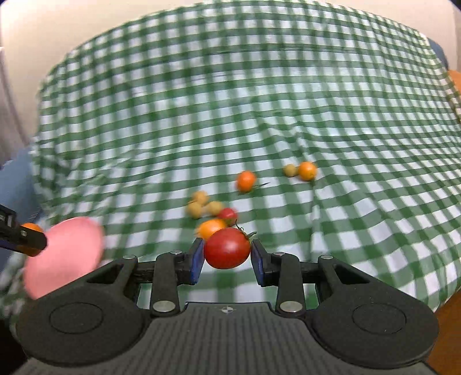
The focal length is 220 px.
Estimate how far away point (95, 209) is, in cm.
41.6
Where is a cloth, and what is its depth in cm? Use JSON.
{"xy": [173, 102], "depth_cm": 57.9}
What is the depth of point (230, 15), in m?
0.49
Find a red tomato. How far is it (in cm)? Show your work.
Pixel: (228, 247)
Edge pixels: (208, 263), (245, 235)
Span in the image = √((245 - 208)² + (263 - 235)²) = 46 px
True span ≈ 2.8 cm
Depth = focal length × true span / span in the image = 220 × 2.8 / 46 = 13.4 cm
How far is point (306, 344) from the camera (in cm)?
4.1
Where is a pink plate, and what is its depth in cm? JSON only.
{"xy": [72, 253], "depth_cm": 31.4}
